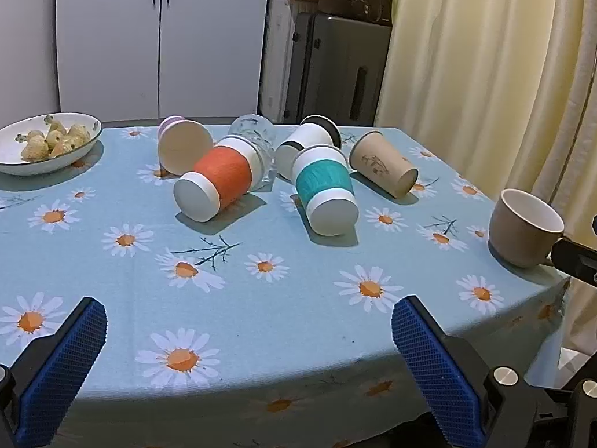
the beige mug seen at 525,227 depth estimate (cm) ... 32
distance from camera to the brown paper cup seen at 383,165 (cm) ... 47
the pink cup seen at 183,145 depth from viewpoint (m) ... 0.46
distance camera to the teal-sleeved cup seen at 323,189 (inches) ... 15
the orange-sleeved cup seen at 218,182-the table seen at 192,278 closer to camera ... table
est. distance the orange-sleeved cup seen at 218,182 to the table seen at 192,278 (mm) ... 107
